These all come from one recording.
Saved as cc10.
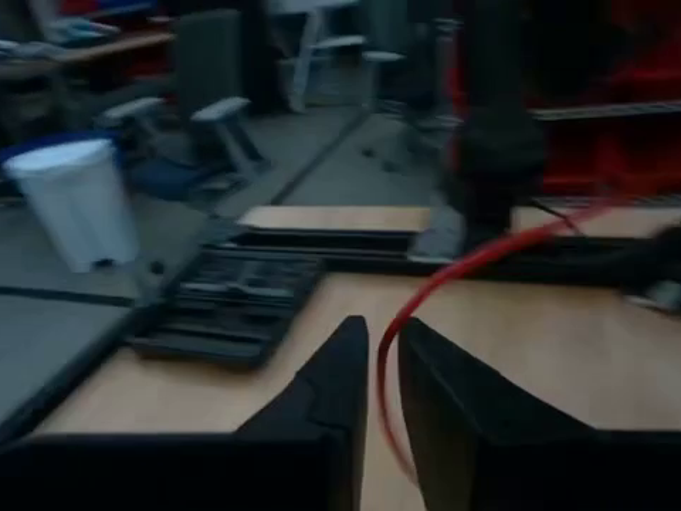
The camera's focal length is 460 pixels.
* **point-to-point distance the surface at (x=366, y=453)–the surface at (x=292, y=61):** 4.859 metres
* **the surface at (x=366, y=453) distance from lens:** 0.336 metres
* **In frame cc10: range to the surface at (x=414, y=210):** 0.668 metres
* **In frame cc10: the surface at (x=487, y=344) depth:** 0.416 metres
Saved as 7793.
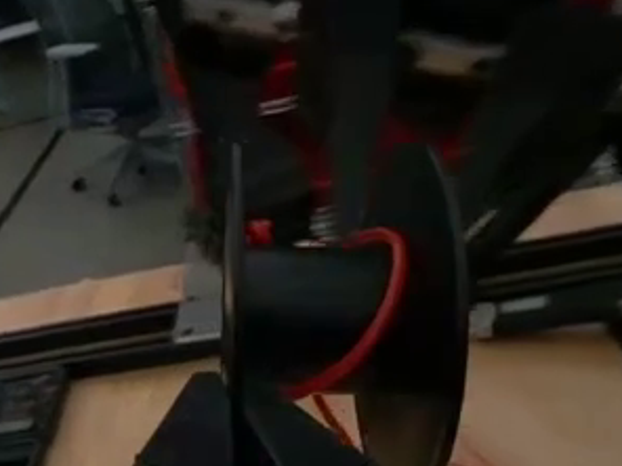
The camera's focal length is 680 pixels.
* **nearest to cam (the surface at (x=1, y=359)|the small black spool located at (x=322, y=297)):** the small black spool located at (x=322, y=297)
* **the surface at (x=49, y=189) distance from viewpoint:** 3.345 metres
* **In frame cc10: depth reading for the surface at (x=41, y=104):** 3.227 metres
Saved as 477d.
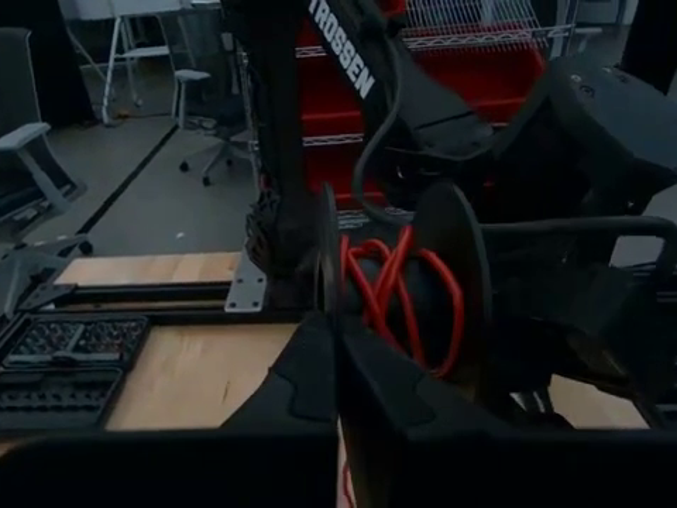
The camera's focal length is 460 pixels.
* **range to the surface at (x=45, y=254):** 1.977 metres
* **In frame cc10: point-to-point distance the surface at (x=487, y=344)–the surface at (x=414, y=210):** 0.292 metres
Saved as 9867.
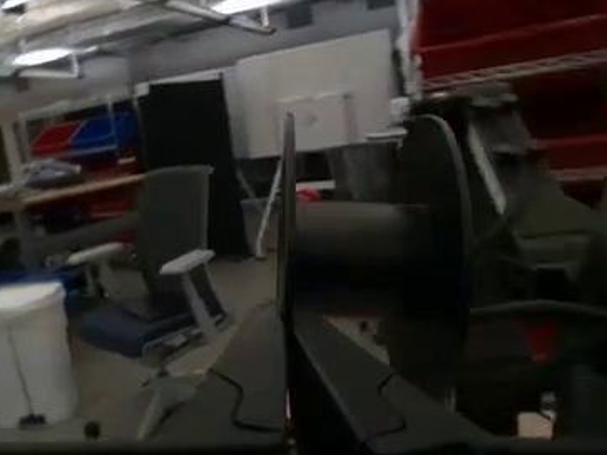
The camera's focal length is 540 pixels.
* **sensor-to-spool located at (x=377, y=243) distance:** 0.132 metres
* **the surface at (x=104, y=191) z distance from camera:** 3.878 metres
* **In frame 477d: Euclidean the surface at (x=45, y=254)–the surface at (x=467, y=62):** 2.032 metres
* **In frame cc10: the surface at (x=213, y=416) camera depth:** 0.392 metres
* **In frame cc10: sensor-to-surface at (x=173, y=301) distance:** 0.529 metres
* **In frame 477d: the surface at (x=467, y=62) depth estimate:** 1.927 metres
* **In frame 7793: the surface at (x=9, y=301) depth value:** 0.727 metres
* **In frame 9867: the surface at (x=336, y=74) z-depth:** 5.095 metres
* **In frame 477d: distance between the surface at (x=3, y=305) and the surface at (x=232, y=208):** 1.262 metres
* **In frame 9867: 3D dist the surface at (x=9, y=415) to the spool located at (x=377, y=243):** 2.761 metres
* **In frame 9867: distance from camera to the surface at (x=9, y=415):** 2.355 metres
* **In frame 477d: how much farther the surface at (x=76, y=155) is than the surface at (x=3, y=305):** 1.726 metres
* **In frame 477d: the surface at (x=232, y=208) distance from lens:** 2.671 metres
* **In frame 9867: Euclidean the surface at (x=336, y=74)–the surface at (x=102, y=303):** 3.416 metres
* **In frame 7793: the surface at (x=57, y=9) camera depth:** 3.039 metres
